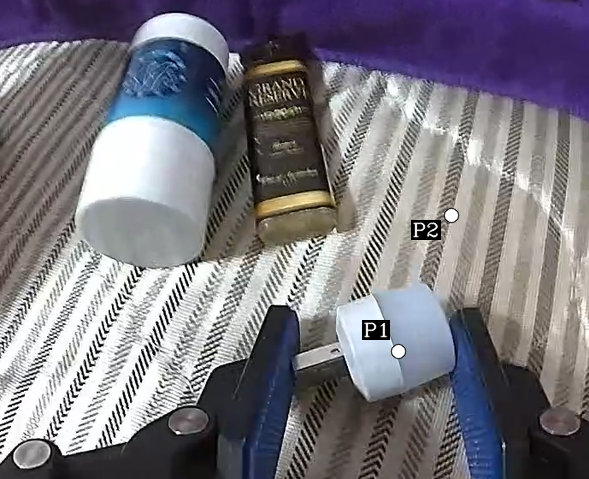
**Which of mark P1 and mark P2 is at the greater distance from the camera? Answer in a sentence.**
That's mark P2.

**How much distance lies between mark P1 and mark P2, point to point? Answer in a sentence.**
I'd say 54 mm.

